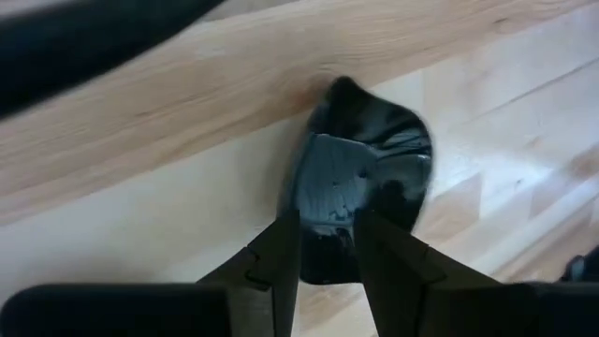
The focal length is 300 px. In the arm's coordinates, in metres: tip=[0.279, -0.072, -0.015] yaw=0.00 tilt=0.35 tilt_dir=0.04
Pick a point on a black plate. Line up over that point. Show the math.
Black plate: at (362, 165)
Where the gripper would land: (306, 199)
Gap right in the picture ≈ 0.027 m
Gap up in the picture ≈ 0.012 m
Picture right, in the arm's axes = (cos(yaw), sin(yaw)) = (cos(0.00), sin(0.00)) = (1.000, 0.000)
Picture up, in the arm's axes = (-sin(yaw), cos(yaw)) = (0.000, 1.000)
Move = gap right × picture right + gap up × picture up = 0.027 × (1.000, 0.000) + 0.012 × (0.000, 1.000) = (0.027, 0.012) m
New position = tip + move = (0.279, -0.072) + (0.027, 0.012) = (0.306, -0.060) m
Distance to move = √(0.027² + 0.012²) = 0.030 m
Lined up before the move (within 0.02 m)? 0.030 ≥ 0.02, so no
